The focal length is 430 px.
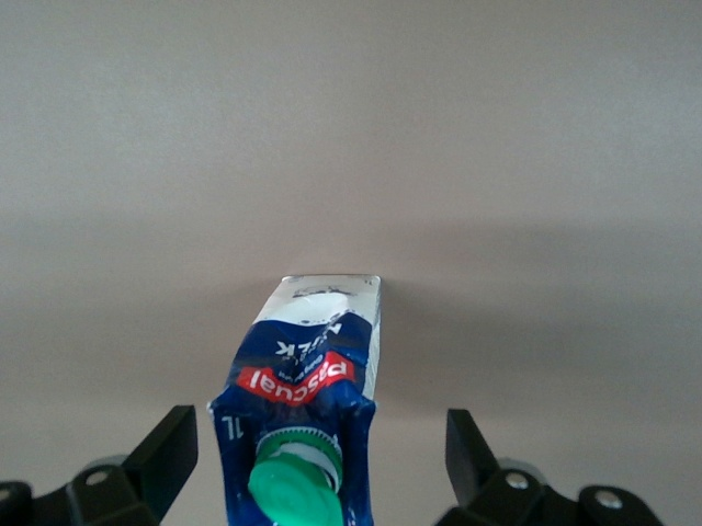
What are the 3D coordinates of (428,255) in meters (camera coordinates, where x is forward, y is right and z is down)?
(0.316, 0.055, -0.007)

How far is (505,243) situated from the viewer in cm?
31.3

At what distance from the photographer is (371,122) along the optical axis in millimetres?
297

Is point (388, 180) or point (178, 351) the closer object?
point (388, 180)

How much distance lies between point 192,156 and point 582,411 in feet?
1.187

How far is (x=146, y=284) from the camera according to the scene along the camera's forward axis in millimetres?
328

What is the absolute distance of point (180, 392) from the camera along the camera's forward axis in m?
0.348

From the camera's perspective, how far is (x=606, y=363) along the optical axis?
0.330 m

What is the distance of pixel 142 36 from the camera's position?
290 mm

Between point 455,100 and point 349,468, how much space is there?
24.4 cm

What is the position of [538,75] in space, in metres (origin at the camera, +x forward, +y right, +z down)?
(0.287, 0.126, -0.129)

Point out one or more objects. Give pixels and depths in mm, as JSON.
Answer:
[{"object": "green cap", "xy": [293, 499], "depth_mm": 137}]

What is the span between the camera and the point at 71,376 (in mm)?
348

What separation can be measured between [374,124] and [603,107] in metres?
0.158

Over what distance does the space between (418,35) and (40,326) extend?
0.364 meters

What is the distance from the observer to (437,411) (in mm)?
344

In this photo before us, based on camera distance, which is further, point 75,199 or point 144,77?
point 75,199
